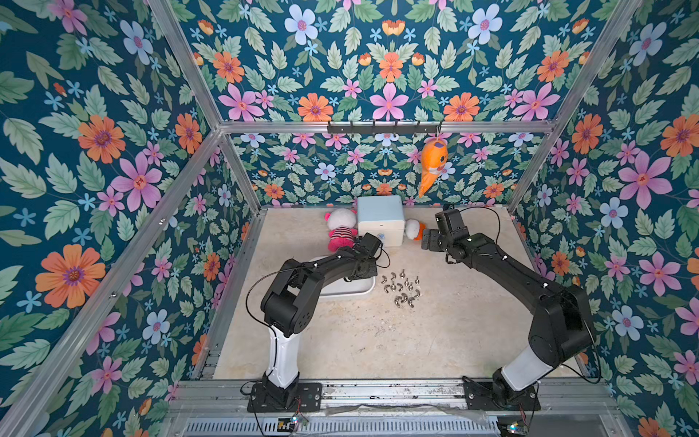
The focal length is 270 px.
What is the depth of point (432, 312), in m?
0.92
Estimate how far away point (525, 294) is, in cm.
50.7
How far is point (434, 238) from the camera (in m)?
0.81
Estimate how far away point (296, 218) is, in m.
1.19
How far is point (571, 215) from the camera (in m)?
0.91
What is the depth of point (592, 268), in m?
0.83
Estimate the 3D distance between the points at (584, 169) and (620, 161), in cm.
11.8
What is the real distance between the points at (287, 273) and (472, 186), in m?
0.94
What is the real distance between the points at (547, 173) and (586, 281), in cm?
42.0
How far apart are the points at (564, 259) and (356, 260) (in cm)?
75.7
